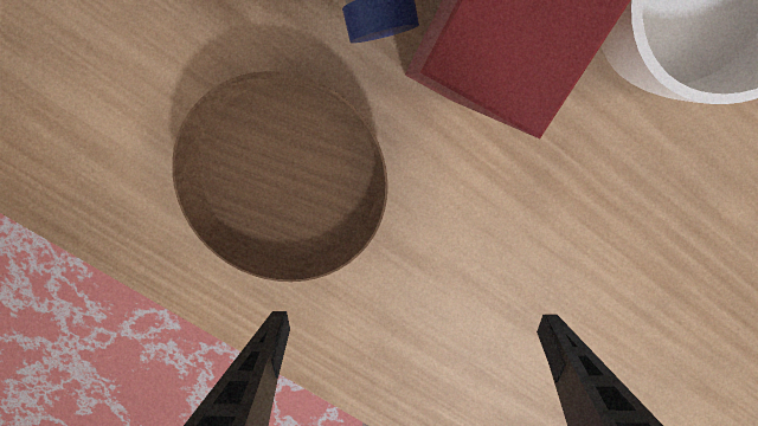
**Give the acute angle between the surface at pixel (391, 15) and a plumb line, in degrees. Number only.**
74

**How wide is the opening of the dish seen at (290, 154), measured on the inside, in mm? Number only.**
109

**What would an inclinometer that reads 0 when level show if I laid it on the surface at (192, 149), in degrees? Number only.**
71

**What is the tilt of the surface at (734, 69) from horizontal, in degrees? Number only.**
80

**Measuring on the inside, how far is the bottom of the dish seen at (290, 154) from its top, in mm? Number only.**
17

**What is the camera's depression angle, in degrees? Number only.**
71

